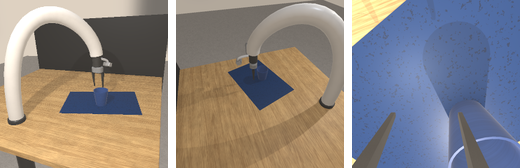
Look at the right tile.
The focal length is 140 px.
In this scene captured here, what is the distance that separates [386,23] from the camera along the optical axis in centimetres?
16.8

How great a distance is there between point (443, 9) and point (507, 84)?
141 mm

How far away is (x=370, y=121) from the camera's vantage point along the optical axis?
0.748 feet

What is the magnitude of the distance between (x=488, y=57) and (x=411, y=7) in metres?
0.12

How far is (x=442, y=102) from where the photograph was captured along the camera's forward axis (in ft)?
0.72

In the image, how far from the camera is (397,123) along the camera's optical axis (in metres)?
0.23

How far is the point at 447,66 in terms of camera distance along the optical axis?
19.4 centimetres

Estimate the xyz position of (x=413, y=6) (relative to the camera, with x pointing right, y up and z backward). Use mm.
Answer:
(-26, 91, -162)

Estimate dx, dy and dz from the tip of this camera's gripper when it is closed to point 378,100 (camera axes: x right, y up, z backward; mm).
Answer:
(-80, 4, -77)

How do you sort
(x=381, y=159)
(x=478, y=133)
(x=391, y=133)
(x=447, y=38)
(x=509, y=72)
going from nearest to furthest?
(x=478, y=133), (x=447, y=38), (x=509, y=72), (x=391, y=133), (x=381, y=159)

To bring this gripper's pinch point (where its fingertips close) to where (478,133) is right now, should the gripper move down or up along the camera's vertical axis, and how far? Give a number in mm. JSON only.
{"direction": "down", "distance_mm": 21}

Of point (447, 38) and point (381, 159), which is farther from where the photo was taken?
point (381, 159)

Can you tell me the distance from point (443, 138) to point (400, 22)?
0.662 feet

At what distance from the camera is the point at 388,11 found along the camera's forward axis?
6.44 inches

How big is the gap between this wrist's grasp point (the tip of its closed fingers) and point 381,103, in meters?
0.11

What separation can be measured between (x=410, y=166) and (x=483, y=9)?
299 mm

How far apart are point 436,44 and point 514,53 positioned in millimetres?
108

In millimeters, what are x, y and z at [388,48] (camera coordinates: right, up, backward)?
(-62, 46, -181)

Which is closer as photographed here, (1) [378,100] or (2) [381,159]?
(1) [378,100]

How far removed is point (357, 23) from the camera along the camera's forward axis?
0.549 feet

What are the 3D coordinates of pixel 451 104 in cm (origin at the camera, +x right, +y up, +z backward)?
(2.5, -3.3, -22.1)

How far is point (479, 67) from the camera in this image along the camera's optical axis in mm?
197

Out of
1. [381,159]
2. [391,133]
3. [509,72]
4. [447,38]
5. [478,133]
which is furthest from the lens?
[381,159]

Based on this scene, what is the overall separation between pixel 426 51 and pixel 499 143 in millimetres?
159

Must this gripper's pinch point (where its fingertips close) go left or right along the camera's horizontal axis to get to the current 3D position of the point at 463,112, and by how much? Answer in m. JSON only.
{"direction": "right", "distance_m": 0.046}

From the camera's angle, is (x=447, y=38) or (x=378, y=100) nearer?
(x=447, y=38)

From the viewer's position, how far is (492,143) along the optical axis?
199mm
